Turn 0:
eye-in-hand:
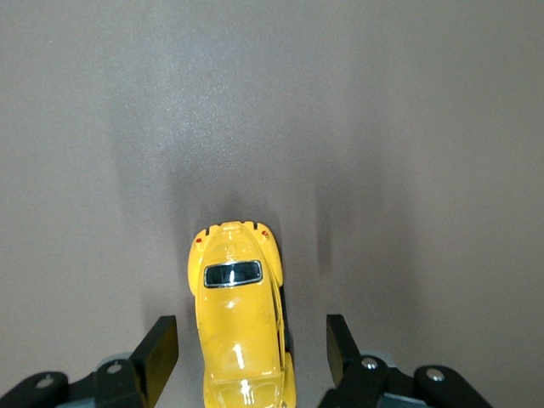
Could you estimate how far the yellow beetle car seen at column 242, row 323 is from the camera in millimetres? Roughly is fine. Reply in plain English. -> The distance between the lens and the yellow beetle car seen at column 242, row 323 is 152 millimetres.
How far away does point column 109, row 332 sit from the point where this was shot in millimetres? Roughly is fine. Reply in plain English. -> The distance from the camera to point column 109, row 332 is 183 millimetres.
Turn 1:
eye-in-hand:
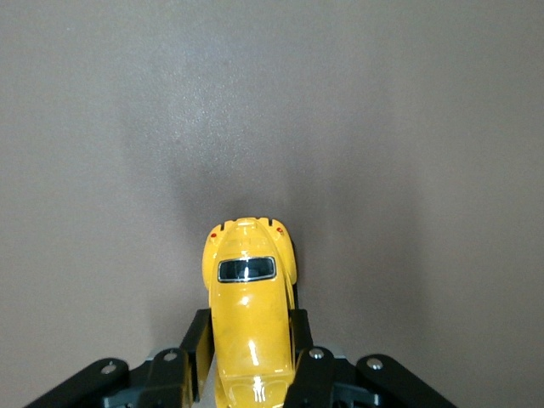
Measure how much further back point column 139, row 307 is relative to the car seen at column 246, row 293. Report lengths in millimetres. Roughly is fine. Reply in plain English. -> Subtracting the depth of the car seen at column 246, row 293 from that of point column 139, row 307 gives 33 millimetres.
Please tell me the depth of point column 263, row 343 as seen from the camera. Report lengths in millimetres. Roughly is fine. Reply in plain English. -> Measured from the camera, point column 263, row 343 is 147 millimetres away.
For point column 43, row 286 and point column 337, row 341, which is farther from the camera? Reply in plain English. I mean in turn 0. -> Of point column 43, row 286 and point column 337, row 341, the one farther from the camera is point column 43, row 286.
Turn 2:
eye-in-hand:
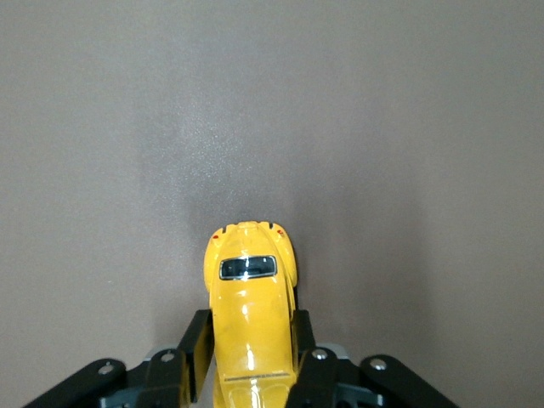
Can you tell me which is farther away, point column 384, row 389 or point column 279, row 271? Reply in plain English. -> Of point column 384, row 389 and point column 279, row 271, the more remote from the camera is point column 279, row 271.
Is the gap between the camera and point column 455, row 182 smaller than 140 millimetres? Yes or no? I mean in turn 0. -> No.
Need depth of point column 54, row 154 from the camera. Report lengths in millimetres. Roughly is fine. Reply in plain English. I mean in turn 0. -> Point column 54, row 154 lies at roughly 174 millimetres from the camera.
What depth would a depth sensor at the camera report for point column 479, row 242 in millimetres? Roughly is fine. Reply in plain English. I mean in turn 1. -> The depth of point column 479, row 242 is 188 millimetres.
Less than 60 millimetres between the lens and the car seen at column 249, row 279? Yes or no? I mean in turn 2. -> No.
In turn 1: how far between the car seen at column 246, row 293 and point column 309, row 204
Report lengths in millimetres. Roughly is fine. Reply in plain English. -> As the crow flies, the car seen at column 246, row 293 to point column 309, row 204 is 61 millimetres.
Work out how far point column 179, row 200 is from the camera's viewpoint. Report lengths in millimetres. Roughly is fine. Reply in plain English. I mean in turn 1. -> By my estimate, point column 179, row 200 is 179 millimetres from the camera.
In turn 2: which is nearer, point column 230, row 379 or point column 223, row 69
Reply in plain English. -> Looking at point column 230, row 379 and point column 223, row 69, the camera sits closer to point column 230, row 379.
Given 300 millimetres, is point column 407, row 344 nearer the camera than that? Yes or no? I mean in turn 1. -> Yes.
